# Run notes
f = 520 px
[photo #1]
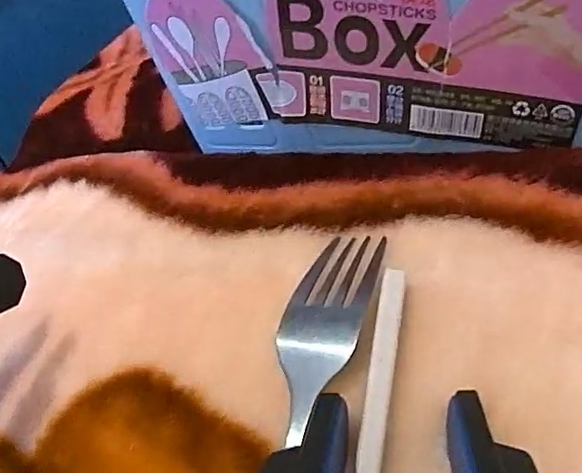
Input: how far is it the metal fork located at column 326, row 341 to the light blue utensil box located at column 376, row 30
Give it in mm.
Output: approx. 100mm
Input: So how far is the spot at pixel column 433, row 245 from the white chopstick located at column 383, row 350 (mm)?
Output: approx. 40mm
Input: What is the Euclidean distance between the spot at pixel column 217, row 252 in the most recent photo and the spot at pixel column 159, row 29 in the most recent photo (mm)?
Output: approx. 95mm
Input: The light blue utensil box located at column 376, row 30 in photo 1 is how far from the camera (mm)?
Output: approx. 158mm
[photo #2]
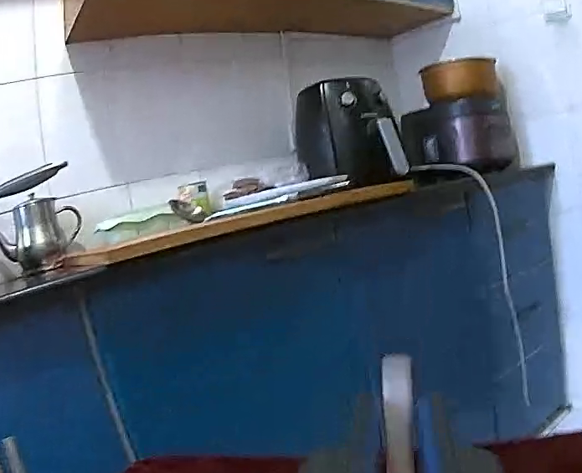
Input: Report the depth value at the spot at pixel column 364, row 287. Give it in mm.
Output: approx. 943mm
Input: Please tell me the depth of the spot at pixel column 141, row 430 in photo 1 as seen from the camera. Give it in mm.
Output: approx. 146mm
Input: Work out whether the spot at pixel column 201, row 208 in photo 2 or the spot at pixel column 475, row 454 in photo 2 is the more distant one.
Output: the spot at pixel column 201, row 208 in photo 2
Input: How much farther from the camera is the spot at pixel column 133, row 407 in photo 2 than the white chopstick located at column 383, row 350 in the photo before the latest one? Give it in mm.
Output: 562mm
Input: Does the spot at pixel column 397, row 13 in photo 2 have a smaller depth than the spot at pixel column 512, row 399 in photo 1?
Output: no
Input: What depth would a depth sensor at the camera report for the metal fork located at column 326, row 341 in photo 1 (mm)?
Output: approx. 136mm
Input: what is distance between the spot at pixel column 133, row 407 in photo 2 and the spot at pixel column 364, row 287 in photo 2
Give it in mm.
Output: approx. 471mm
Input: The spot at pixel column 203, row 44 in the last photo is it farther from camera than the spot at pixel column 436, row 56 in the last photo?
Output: no
